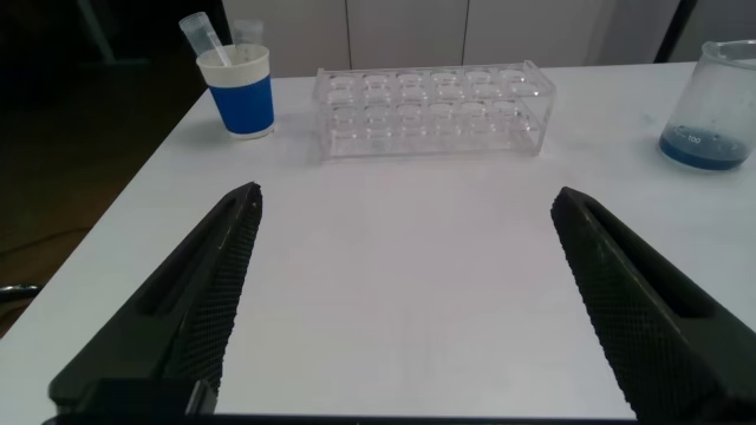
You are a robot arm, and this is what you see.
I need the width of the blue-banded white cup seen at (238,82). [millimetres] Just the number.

63

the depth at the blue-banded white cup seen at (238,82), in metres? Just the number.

0.406

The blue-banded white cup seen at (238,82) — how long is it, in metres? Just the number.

0.104

